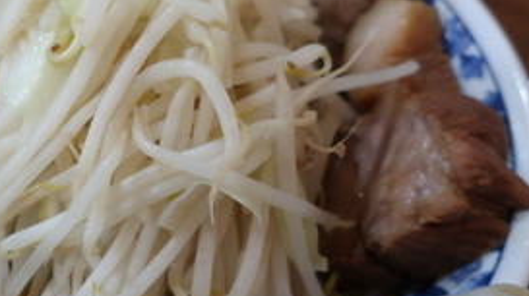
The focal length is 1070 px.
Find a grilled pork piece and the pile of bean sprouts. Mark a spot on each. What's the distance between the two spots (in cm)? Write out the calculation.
Grilled pork piece: at (417, 167), depth ≈ 27.8 cm
Pile of bean sprouts: at (119, 178), depth ≈ 26.8 cm
Difference across the image ≈ 7.7 cm
Depth difference = 27.8 − 26.8 = 1.0 cm
Distance = √(difference across the image² + depth difference²) = √(7.7² + 1.0²) = 7.8 cm
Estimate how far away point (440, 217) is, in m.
0.264
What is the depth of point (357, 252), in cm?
28.4
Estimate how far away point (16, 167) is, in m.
0.272
